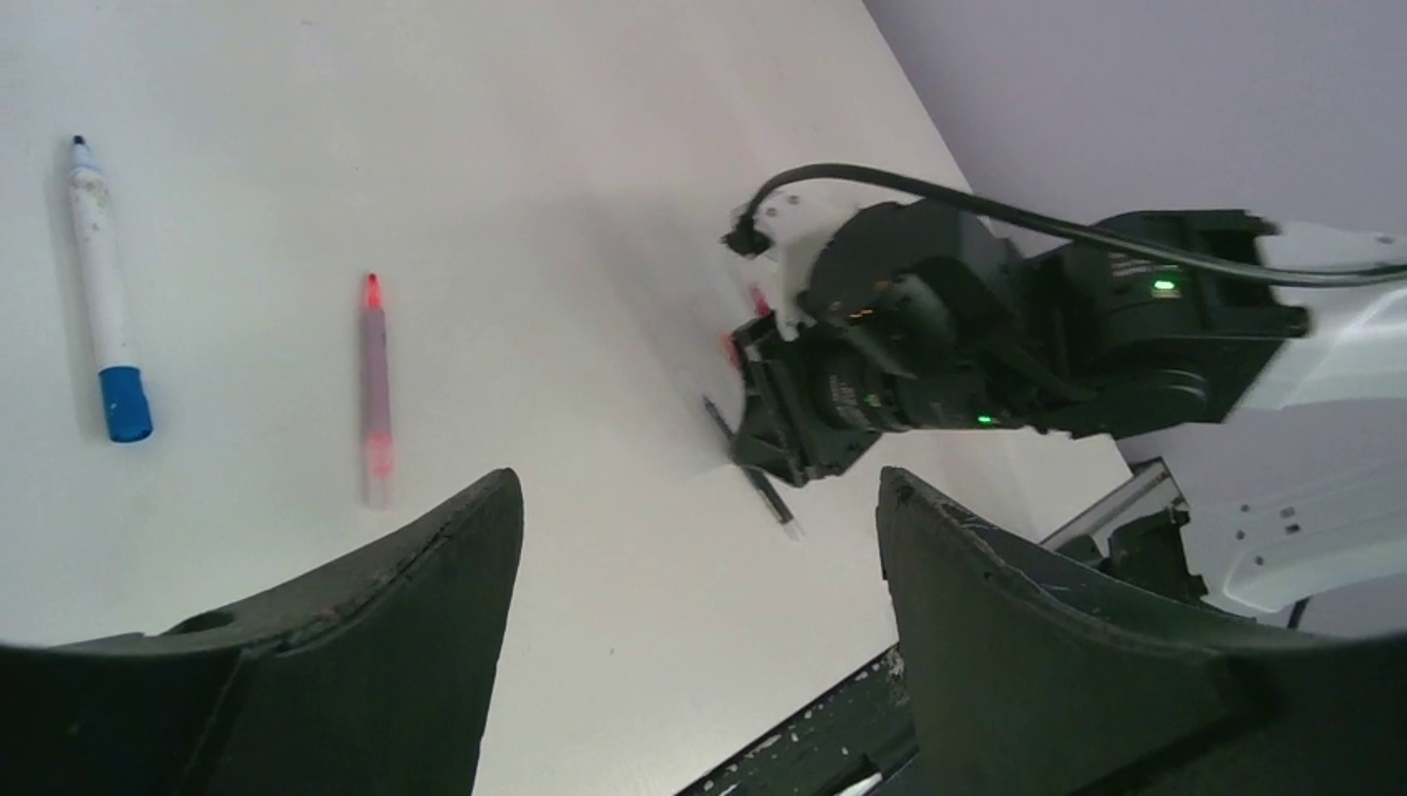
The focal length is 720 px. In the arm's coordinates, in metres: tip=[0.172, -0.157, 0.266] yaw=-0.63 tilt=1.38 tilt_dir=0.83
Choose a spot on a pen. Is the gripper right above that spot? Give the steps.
Pen: pixel (90, 199)
Where the gripper would land: (441, 648)
Offset right in the picture ≈ -0.200 m
Offset up in the picture ≈ 0.195 m
Picture right, in the arm's axes = (cos(yaw), sin(yaw)) = (cos(-0.63), sin(-0.63)) = (0.808, -0.589)
Picture up, in the arm's axes = (-sin(yaw), cos(yaw)) = (0.589, 0.808)
Move = offset right · picture right + offset up · picture up = -0.200 · (0.808, -0.589) + 0.195 · (0.589, 0.808) = (-0.047, 0.275) m
Goal = tip + move = (0.172, -0.157) + (-0.047, 0.275) = (0.125, 0.118) m
Distance to move = √((-0.047)² + 0.275²) = 0.279 m
Lined up (within 0.02 m)? 0.279 ≥ 0.02, so no
